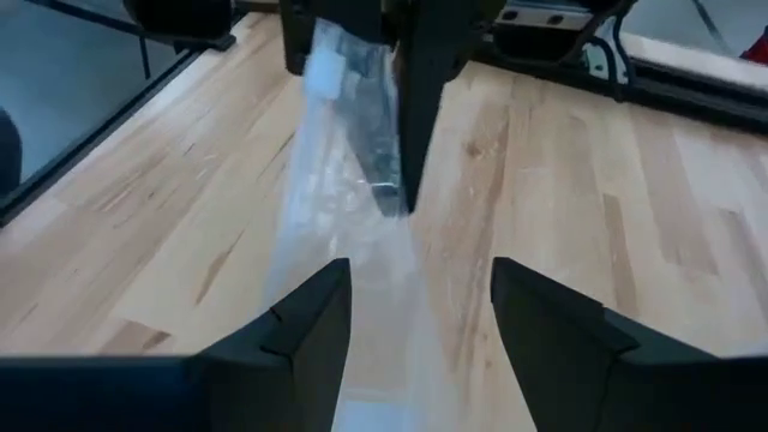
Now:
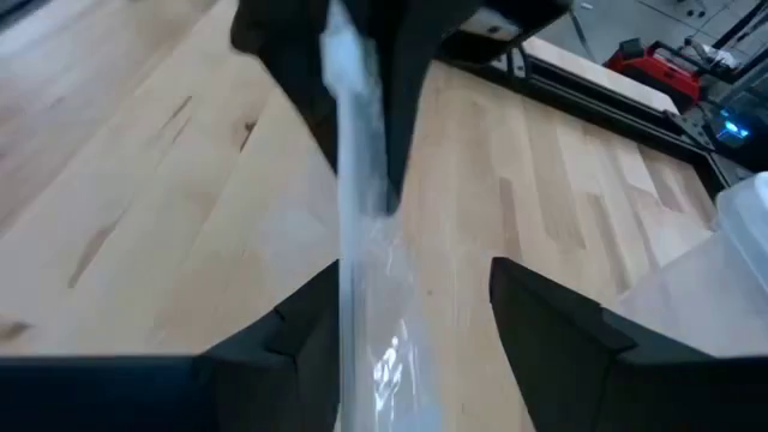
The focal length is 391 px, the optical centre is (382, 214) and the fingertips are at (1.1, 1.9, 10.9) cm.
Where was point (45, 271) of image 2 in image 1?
[178, 291]
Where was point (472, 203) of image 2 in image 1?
[571, 225]
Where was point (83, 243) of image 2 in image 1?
[206, 267]
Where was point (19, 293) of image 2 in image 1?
[160, 308]
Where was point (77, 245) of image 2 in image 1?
[201, 270]
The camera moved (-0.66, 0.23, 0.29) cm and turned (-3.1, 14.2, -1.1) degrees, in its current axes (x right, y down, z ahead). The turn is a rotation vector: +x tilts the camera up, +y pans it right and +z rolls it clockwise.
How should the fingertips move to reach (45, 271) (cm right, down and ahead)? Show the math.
In image 1: (178, 291)
Lens distortion: small, but the point shifts too little to triangulate reliably
Depth by eye ≈ 19.9 cm
Right of the camera ≈ -17.4 cm
Down from the camera ≈ 3.0 cm
From the fingertips = (right, down, depth) - fingertips = (-17.4, 3.0, 19.9) - (1.1, 1.9, 10.9) = (-18.5, 1.1, 9.0) cm
Between the fingers? no
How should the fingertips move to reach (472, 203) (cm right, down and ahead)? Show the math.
In image 1: (571, 225)
Lens distortion: small, but the point shifts too little to triangulate reliably
Depth by eye ≈ 33.8 cm
Right of the camera = (x - centre x) · depth / focal length = (472 - 382) · 33.8 / 391 = 7.8 cm
Down from the camera = (y - centre y) · depth / focal length = (203 - 214) · 33.8 / 391 = -1.0 cm
From the fingertips = (right, down, depth) - fingertips = (7.8, -1.0, 33.8) - (1.1, 1.9, 10.9) = (6.7, -2.9, 22.9) cm
Between the fingers? no
